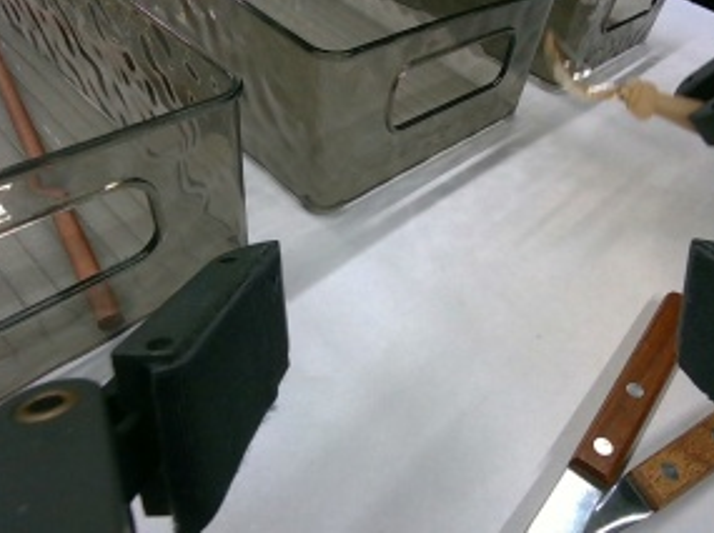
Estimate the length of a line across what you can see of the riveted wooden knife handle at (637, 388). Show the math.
Physical size ≈ 1.5 cm
Opposite edges: (618, 379), (658, 399)
Size in pixels = √((658 − 618)² + (399 − 379)²) = 45 px
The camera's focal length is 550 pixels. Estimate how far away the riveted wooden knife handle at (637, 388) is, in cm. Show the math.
Depth = focal length × physical size / size in pixels = 550 × 1.5 / 45 = 18.3 cm
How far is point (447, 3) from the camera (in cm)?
31.9
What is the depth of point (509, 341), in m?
0.207
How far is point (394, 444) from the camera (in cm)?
17.1
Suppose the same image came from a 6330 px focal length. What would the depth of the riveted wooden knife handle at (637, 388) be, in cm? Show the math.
Depth = focal length × physical size / size in pixels = 6330 × 1.5 / 45 = 211.0 cm
